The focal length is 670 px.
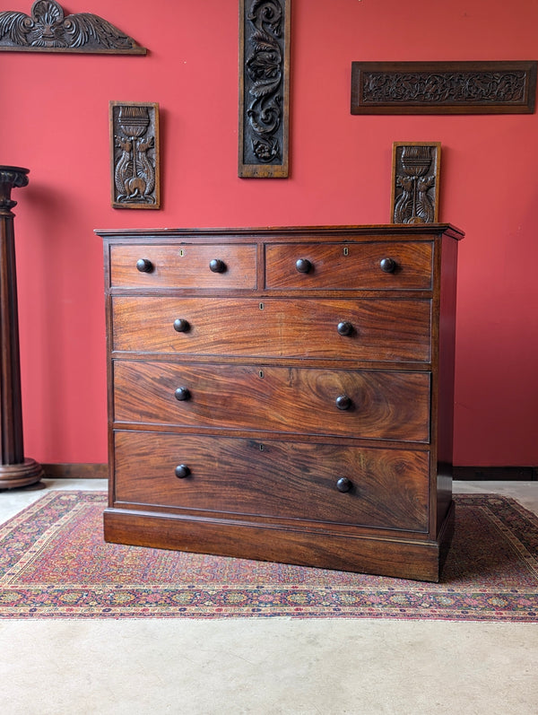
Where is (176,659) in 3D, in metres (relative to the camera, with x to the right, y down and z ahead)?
(-0.25, 0.81, 1.80)

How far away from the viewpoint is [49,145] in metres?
3.42

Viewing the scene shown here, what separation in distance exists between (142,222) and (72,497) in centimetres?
141

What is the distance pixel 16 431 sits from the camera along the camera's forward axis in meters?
3.34

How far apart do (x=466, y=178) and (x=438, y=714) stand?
256 cm

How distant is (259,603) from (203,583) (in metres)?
0.24

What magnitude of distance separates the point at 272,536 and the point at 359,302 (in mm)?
903

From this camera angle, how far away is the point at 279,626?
1.98 meters

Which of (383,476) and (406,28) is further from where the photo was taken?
(406,28)

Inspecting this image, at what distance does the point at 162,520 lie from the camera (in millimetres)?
2580

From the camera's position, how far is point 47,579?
7.53 feet

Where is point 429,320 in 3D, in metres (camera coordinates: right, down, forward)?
(0.54, -0.12, 2.26)

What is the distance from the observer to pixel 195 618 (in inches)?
80.0

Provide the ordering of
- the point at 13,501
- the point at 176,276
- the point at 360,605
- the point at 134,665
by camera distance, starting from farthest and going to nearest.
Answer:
the point at 13,501, the point at 176,276, the point at 360,605, the point at 134,665

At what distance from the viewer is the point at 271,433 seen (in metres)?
2.45

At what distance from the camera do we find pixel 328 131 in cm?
337

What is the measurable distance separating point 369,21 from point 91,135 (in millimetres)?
1491

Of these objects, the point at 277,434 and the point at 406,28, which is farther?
the point at 406,28

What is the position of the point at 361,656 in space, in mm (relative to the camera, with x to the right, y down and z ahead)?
(251, 807, 1822)

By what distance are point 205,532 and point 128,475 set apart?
38cm

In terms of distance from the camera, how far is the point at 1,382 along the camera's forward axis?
332 cm

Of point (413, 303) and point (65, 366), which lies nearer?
point (413, 303)

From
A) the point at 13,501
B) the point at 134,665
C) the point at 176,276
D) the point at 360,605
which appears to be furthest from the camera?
the point at 13,501
